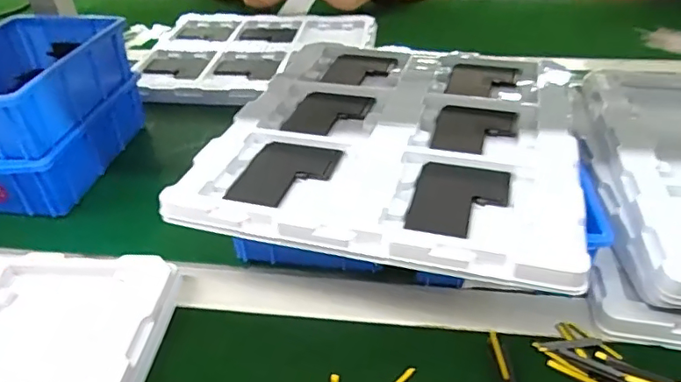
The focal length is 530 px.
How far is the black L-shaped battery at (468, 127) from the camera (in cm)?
45.0
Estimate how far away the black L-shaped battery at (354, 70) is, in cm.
56.0
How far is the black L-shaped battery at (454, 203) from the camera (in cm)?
37.3
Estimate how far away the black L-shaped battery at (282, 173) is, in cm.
40.8
